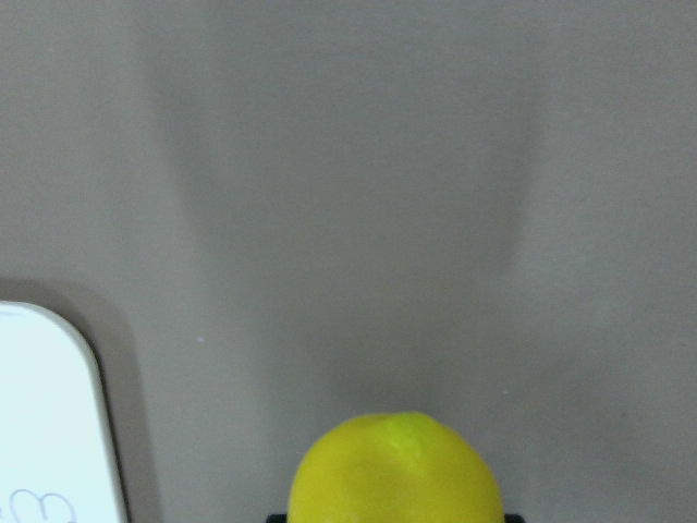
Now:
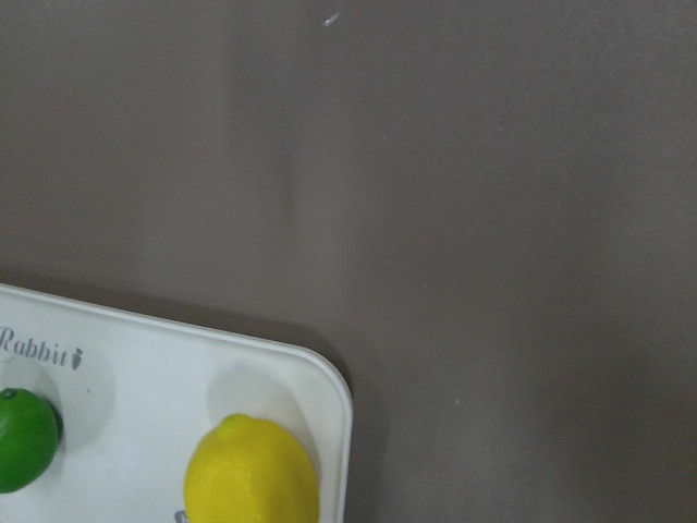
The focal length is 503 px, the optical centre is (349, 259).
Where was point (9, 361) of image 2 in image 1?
out of view
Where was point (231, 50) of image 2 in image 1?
out of view
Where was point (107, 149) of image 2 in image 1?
out of view
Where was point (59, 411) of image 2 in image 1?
out of view
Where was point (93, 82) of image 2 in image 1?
out of view
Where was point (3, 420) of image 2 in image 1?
out of view
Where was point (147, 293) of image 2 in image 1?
out of view
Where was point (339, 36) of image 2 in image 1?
out of view
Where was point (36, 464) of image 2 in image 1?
out of view
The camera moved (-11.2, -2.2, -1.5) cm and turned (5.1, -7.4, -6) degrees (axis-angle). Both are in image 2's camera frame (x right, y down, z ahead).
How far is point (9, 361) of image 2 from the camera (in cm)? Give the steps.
Match in image 1: out of view, so can't triangulate
Estimated depth ~ 35.6 cm
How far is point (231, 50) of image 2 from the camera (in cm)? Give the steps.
Match in image 1: out of view, so can't triangulate
Estimated depth ~ 26.0 cm
